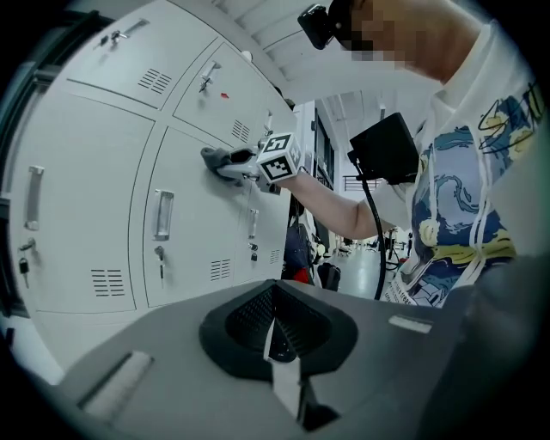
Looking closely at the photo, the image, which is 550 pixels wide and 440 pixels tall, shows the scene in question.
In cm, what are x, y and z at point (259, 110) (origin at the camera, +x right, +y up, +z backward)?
(-6.1, 43.4, -43.1)

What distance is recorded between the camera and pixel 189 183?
27.4 cm

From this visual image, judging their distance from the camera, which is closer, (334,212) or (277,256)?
(334,212)

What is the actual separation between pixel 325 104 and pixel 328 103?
0.817ft

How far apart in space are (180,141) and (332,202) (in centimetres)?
40.7

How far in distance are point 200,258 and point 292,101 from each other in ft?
2.865

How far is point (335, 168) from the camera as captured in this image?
507.0 cm

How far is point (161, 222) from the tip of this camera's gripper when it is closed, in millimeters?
284

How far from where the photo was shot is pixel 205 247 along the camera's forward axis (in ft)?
1.059

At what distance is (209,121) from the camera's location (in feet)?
0.933

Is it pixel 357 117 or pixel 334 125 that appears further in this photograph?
pixel 334 125

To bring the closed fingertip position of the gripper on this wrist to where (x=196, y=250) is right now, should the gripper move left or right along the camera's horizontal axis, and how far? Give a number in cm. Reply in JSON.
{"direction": "left", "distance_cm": 21.1}

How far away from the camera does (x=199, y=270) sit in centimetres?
30.9

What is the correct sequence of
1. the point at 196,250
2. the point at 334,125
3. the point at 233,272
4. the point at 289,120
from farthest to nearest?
the point at 334,125 > the point at 289,120 > the point at 233,272 > the point at 196,250

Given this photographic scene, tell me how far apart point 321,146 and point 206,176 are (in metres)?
4.382

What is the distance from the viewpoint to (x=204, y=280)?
0.320 m

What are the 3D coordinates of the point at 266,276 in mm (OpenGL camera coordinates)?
(-38, -263, -560)

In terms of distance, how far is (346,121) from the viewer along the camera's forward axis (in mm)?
3491

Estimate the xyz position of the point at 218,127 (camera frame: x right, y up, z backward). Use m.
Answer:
(-0.162, 0.261, -0.311)

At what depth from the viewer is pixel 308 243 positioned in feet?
3.644

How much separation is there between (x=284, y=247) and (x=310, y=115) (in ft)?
8.184

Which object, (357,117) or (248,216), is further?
(357,117)

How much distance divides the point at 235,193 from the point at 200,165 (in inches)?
5.18

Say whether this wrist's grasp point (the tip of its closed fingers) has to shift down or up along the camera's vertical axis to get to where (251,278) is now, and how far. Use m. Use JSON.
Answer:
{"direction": "down", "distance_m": 0.183}

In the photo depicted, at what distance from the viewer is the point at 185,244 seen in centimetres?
27.6

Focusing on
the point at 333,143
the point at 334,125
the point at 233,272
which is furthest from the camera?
the point at 333,143

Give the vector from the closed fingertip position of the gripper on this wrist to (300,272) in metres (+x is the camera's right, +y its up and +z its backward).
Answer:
(0.244, -0.495, -1.128)
